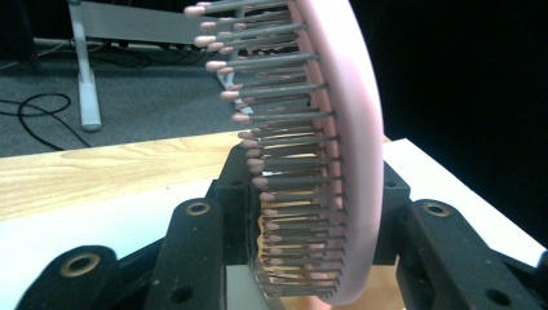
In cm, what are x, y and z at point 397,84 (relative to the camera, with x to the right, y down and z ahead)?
(53.2, -30.7, 120.6)

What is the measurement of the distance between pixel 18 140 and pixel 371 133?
4.540 feet

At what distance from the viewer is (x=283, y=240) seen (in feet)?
0.271

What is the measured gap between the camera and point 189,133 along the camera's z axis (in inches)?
52.82

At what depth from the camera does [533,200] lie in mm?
851

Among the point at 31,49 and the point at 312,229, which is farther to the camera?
the point at 31,49

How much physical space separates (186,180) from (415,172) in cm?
31.8

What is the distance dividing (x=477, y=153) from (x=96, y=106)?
1.543 meters

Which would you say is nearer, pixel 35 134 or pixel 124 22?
pixel 35 134

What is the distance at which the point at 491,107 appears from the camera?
0.919 meters

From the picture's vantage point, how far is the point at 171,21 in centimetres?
141.2

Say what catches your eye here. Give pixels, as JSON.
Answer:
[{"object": "pink plastic hairbrush", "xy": [349, 160]}]

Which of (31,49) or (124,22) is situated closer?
(31,49)

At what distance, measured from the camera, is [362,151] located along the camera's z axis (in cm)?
6.7

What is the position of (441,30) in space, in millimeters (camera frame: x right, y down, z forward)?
(620, -465, 1031)

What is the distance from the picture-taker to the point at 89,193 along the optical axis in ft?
0.868

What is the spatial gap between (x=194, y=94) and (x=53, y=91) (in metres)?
0.652

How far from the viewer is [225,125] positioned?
146.1 centimetres
